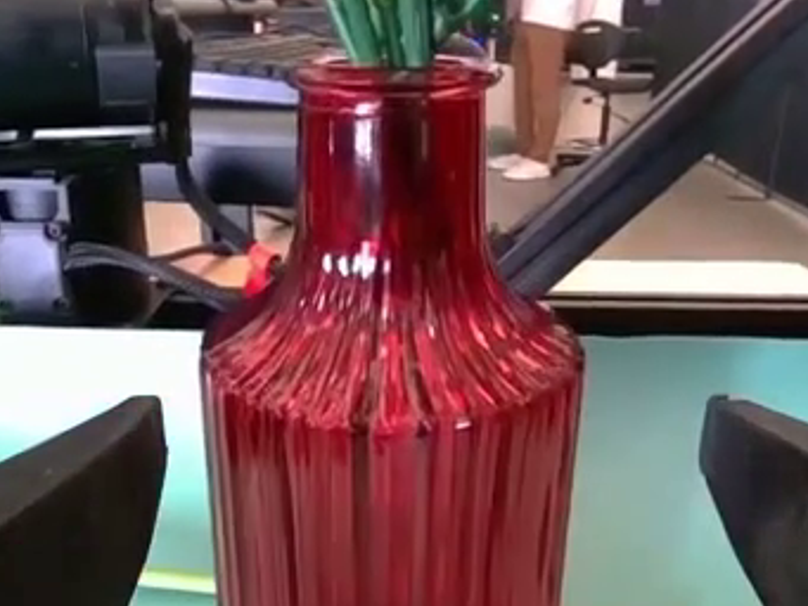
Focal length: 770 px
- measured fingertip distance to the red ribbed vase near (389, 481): 1.5 cm
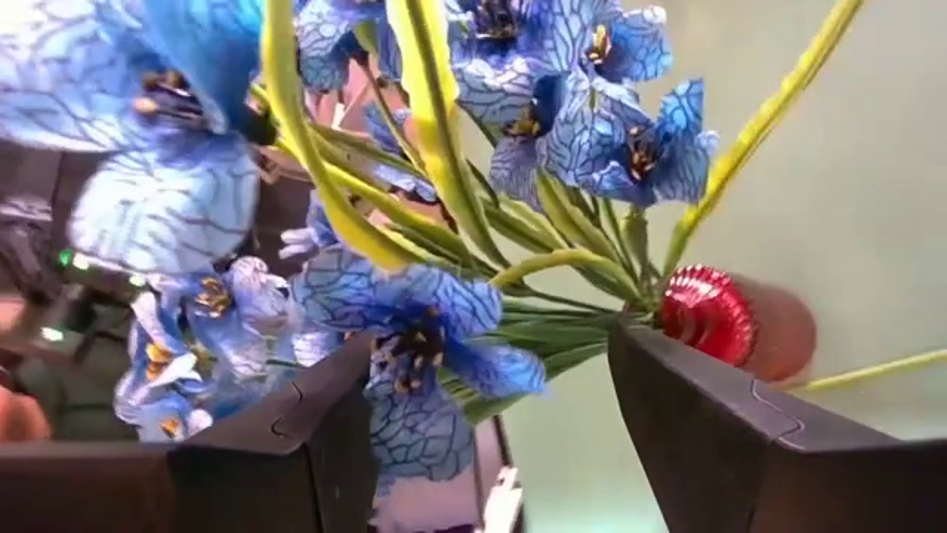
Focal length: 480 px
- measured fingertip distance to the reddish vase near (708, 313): 15.2 cm
